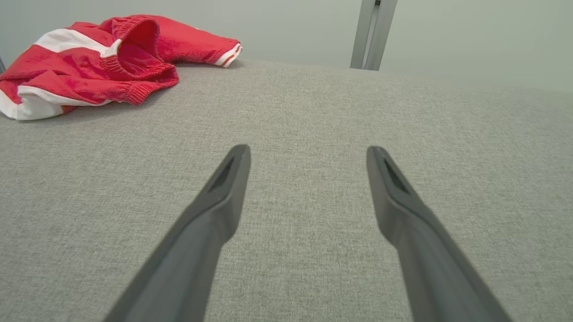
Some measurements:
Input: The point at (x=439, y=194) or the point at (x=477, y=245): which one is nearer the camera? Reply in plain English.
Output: Between the point at (x=439, y=194) and the point at (x=477, y=245), the one more in the foreground is the point at (x=477, y=245).
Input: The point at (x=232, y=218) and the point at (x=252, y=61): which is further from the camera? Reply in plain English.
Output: As for the point at (x=232, y=218) and the point at (x=252, y=61), the farther away is the point at (x=252, y=61).
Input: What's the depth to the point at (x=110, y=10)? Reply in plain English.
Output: The distance between the lens and the point at (x=110, y=10) is 68.7 centimeters.
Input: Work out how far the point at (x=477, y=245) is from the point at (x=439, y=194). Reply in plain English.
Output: Taking depth into account, the point at (x=477, y=245) and the point at (x=439, y=194) are 4.7 centimeters apart.
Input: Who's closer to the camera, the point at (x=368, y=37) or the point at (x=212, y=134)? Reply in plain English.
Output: Out of the point at (x=368, y=37) and the point at (x=212, y=134), closest to the camera is the point at (x=212, y=134).
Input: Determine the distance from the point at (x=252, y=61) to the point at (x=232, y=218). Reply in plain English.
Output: From the point at (x=252, y=61) to the point at (x=232, y=218) it is 39.4 centimeters.
